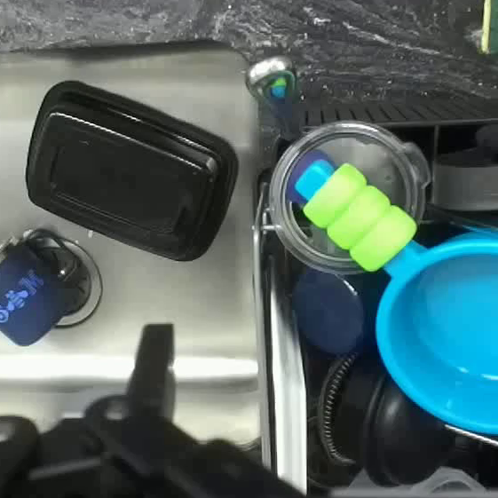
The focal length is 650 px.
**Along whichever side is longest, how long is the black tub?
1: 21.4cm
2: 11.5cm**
1

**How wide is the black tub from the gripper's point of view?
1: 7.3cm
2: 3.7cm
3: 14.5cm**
3

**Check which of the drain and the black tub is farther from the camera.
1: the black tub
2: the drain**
2

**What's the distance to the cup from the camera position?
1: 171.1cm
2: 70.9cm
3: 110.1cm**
2

